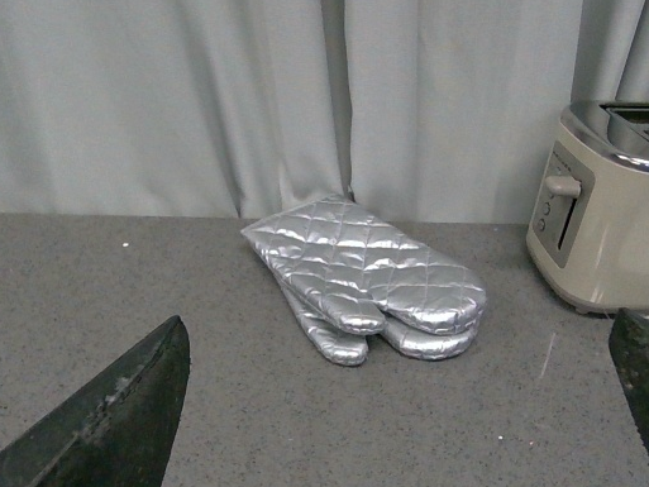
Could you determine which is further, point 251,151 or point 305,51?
point 251,151

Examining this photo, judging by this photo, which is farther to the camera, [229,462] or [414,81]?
[414,81]

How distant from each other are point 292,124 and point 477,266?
280 mm

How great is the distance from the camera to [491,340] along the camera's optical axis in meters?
0.498

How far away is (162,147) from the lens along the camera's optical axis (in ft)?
2.099

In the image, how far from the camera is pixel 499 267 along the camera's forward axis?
60.0cm

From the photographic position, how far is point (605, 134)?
0.468 m

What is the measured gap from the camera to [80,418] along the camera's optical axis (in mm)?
72

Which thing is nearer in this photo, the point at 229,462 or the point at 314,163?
the point at 229,462

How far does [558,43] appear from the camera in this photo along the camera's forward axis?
1.761 ft

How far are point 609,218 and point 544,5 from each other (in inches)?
9.43

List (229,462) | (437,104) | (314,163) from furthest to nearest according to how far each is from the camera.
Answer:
(314,163) → (437,104) → (229,462)

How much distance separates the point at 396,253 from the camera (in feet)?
1.838

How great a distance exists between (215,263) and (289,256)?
0.103 m

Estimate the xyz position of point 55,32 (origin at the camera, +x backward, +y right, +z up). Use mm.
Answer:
(-566, -300, 235)

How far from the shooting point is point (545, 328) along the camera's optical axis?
20.14 inches

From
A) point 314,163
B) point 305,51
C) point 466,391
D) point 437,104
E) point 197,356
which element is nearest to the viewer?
point 466,391

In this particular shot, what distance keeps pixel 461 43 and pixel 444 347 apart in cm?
33.8

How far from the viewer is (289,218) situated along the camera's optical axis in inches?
24.37

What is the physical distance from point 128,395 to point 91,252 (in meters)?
0.603

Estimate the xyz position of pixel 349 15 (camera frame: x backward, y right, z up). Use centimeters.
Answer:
(-52.0, 2.7, 23.8)

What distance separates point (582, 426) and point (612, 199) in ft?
0.661

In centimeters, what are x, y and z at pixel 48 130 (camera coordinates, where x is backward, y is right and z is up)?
(-63.5, -34.2, 14.0)
